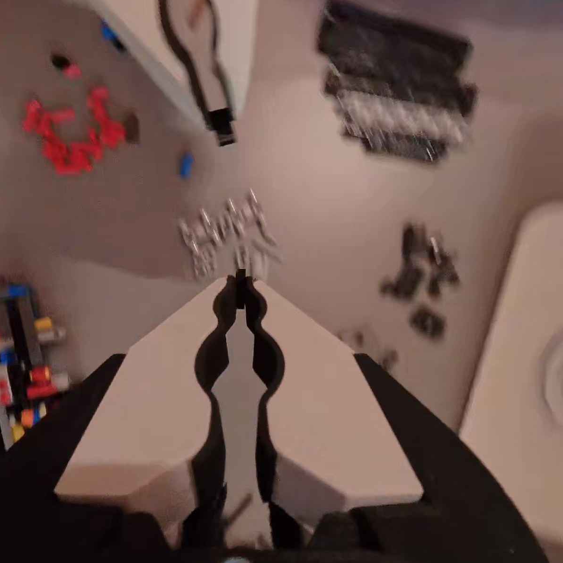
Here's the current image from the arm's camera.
(1) So how far away from us is pixel (128, 343) in this picture?
Solution: 24.8 centimeters.
(2) If you measured from the camera, would pixel (457, 17) or pixel (109, 343) be closer?
Solution: Pixel (109, 343).
(3) Can you tell how far pixel (242, 525) is from the camera?
Solution: 24.6 centimeters.
